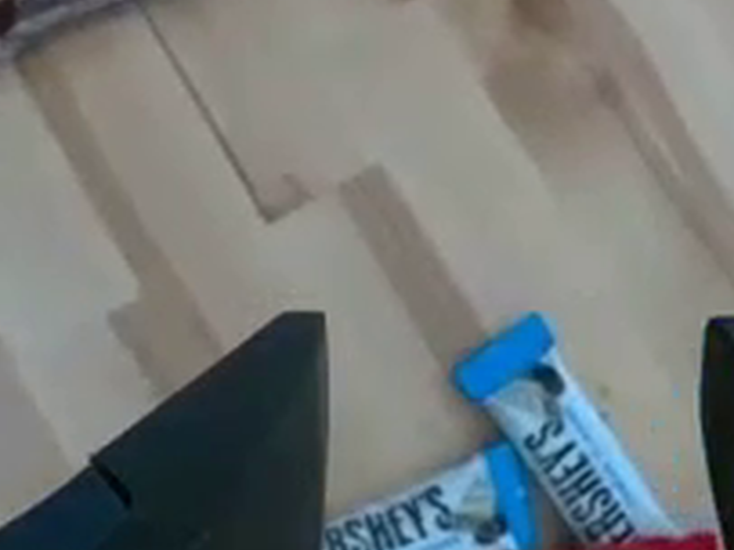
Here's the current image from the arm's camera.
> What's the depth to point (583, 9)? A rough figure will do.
About 16 in from the camera.
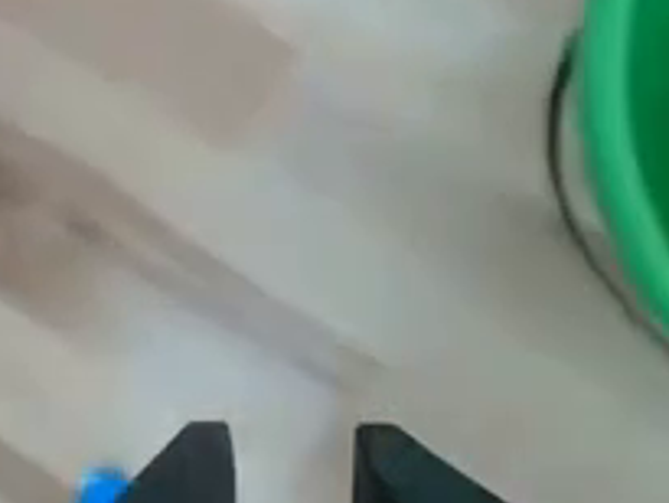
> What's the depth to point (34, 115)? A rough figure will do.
About 15 in from the camera.
